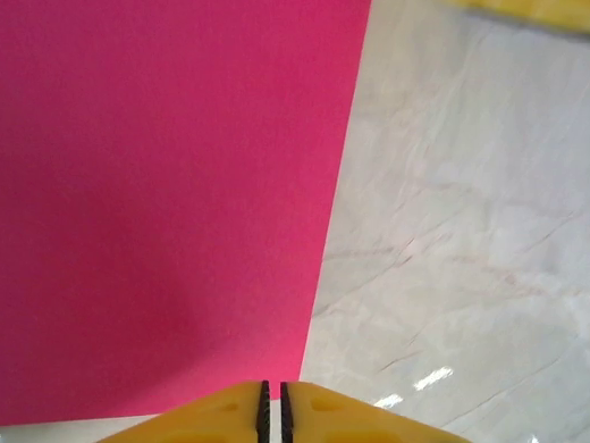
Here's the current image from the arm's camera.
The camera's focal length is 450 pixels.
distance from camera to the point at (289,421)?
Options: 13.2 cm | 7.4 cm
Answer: 7.4 cm
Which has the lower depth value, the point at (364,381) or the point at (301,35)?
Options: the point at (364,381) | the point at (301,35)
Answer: the point at (301,35)
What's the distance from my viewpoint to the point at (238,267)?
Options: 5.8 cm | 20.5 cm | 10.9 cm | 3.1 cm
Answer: 10.9 cm
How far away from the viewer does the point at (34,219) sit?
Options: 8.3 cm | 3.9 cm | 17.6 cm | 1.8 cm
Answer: 8.3 cm
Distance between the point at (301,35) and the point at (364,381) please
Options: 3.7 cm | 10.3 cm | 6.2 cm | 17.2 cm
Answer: 10.3 cm
